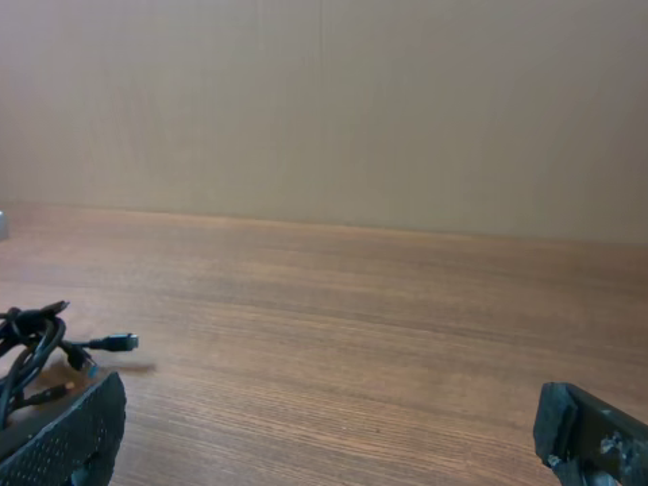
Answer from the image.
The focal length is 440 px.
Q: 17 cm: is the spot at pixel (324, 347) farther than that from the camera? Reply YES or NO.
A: YES
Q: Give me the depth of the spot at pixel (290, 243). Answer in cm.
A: 61.0 cm
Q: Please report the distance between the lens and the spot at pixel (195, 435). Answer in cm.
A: 32.1 cm
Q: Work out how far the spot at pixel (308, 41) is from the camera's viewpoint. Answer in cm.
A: 57.0 cm
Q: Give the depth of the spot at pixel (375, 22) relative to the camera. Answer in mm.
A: 537 mm
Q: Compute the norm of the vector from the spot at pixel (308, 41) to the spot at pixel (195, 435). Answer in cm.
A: 48.0 cm
